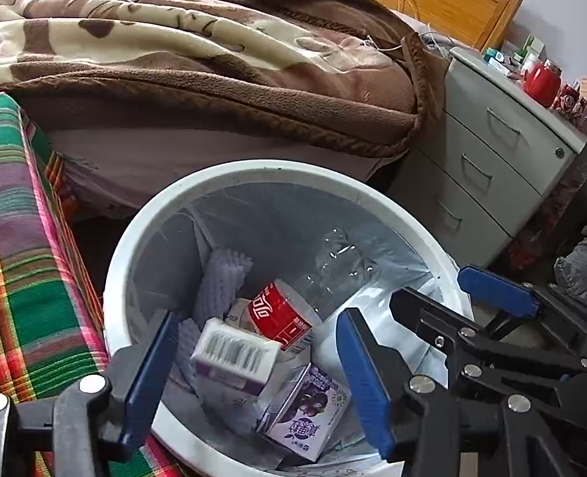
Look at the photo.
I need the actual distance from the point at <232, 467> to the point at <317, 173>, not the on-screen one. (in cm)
22.0
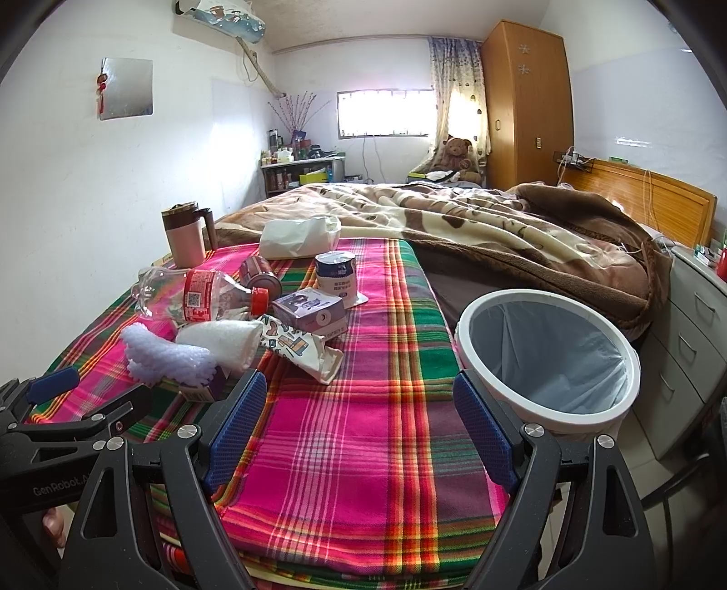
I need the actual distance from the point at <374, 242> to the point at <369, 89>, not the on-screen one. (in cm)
255.9
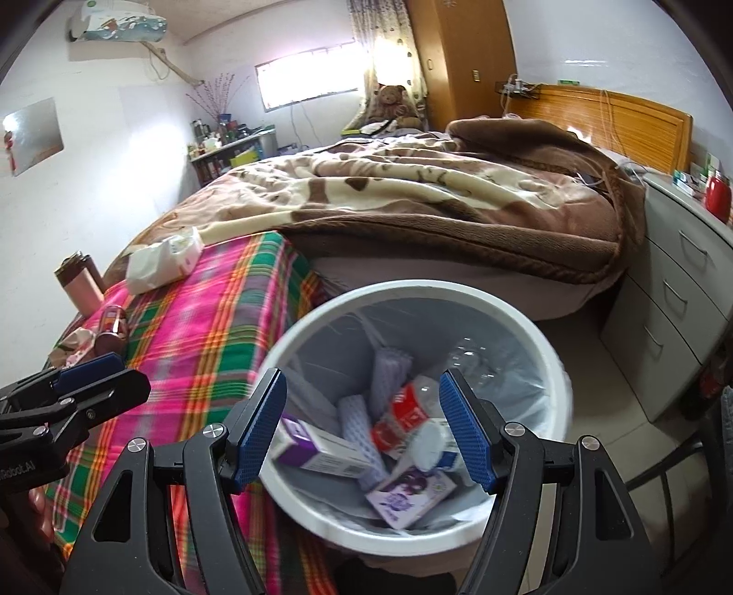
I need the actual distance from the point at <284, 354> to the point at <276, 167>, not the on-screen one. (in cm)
130.0
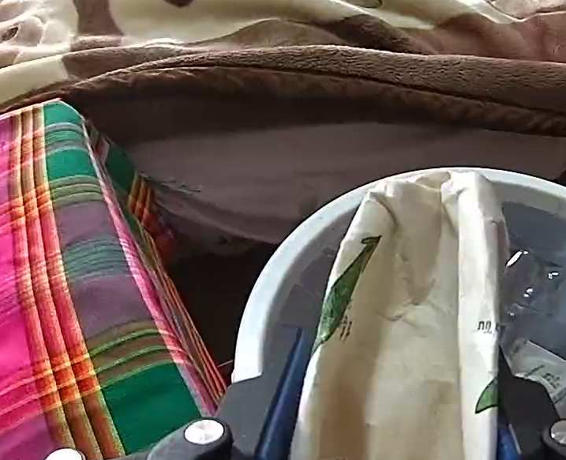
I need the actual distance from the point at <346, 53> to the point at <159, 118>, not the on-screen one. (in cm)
19.8
